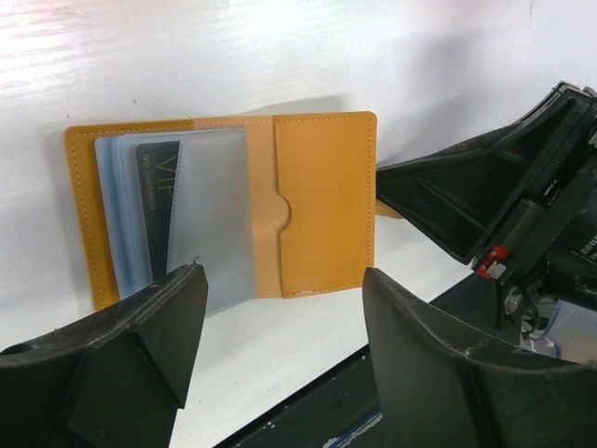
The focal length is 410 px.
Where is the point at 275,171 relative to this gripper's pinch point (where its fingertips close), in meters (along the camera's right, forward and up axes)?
(-0.006, 0.061, 0.045)

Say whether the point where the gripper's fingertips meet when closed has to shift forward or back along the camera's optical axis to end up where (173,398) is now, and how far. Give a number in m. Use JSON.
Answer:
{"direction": "back", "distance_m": 0.036}

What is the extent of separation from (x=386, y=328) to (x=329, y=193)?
12.1cm

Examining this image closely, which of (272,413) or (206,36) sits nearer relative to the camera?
(206,36)

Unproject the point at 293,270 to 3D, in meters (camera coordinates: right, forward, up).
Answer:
(-0.003, 0.226, -0.026)

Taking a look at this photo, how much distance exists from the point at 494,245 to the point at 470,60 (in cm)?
16.6

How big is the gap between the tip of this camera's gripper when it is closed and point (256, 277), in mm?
74

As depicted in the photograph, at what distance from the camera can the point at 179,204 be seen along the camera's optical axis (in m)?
0.19

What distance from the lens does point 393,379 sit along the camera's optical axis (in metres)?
0.10

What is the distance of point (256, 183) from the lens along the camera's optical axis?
0.680 ft

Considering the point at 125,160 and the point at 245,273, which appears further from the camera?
the point at 245,273

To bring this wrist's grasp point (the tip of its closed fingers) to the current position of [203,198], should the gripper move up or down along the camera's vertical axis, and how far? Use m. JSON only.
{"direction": "up", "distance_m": 0.030}

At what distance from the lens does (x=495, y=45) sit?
320 mm

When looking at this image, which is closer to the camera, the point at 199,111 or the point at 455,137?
the point at 199,111

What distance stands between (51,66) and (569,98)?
0.730 ft

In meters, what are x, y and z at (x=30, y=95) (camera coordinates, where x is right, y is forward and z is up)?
(-0.107, 0.159, 0.051)

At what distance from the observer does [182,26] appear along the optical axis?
0.19 metres

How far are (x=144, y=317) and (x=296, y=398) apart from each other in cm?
21.8

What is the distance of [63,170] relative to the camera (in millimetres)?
171

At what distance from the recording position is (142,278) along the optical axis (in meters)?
0.18

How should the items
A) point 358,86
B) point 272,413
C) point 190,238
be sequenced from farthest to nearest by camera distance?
point 272,413 > point 358,86 > point 190,238

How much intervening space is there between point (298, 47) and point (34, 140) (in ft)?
0.45

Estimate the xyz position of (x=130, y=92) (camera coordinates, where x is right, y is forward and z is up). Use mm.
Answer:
(-75, 179, 58)

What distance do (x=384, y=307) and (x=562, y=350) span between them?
0.54 meters

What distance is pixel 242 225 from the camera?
20.8cm

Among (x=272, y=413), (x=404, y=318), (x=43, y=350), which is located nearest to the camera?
(x=43, y=350)

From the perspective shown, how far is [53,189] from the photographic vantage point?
17.0 centimetres
